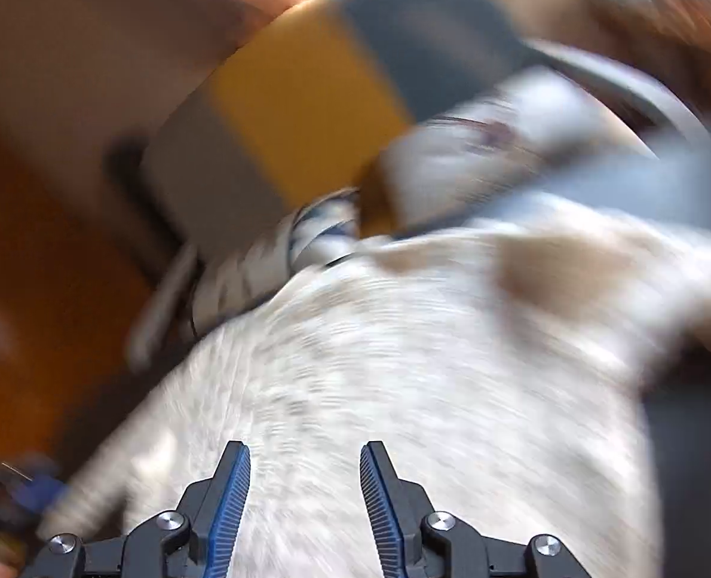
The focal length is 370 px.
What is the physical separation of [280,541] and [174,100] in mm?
1274

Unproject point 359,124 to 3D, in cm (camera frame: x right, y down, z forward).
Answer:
(2.1, -40.2, 83.3)

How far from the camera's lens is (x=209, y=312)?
841 mm

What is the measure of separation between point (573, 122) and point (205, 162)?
0.90 m

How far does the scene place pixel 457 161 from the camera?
627 mm

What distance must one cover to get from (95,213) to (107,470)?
49.99 inches

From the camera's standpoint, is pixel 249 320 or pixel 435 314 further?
pixel 249 320

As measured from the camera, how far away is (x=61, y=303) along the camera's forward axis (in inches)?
41.93

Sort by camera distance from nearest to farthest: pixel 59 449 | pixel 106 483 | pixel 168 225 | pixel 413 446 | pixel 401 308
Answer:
pixel 413 446
pixel 401 308
pixel 106 483
pixel 59 449
pixel 168 225

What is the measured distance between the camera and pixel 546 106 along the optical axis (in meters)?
0.56

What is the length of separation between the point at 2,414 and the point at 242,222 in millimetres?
1005

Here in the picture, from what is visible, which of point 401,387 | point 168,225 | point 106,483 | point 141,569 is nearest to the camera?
point 141,569

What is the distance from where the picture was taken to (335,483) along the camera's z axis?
8.08 inches

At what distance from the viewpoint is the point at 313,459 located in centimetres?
22.9

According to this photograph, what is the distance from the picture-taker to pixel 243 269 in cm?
83.3

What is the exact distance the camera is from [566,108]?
536 millimetres

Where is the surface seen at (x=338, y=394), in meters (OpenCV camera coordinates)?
(-0.012, 0.079, 0.267)

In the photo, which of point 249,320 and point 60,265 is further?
point 60,265

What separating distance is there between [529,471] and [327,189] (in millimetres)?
872

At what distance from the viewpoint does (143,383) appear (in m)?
0.57

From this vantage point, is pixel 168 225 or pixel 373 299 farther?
pixel 168 225

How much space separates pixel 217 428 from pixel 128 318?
4.287ft

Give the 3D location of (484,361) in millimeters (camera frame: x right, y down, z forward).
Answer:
(84, 44, 225)
